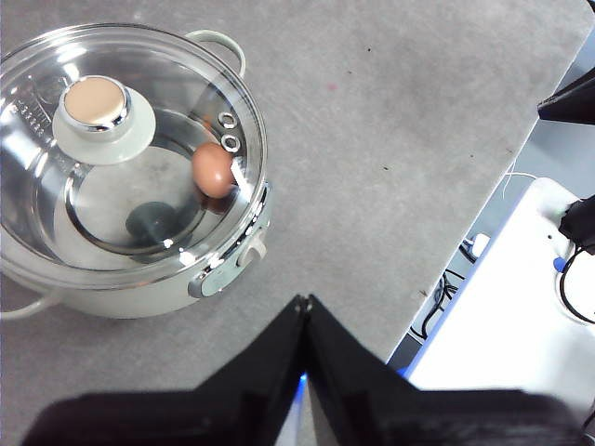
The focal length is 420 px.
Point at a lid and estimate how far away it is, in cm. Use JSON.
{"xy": [139, 186], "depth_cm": 45.4}
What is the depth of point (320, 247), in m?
0.49
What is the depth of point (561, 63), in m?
0.65
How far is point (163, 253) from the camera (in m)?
0.41
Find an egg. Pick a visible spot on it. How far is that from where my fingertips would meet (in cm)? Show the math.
Where the fingertips would meet: at (304, 308), depth ≈ 13.3 cm
Egg: at (213, 170), depth ≈ 41.0 cm
Forward = object depth - fingertip depth = 41.0 - 13.3 = 27.7 cm
Right of the fingertips ≈ -8.8 cm
Down from the fingertips ≈ -7.9 cm
Distance = √(forward² + right² + down²) = √(27.7² + (-8.8)² + (-7.9)²) = 30.1 cm
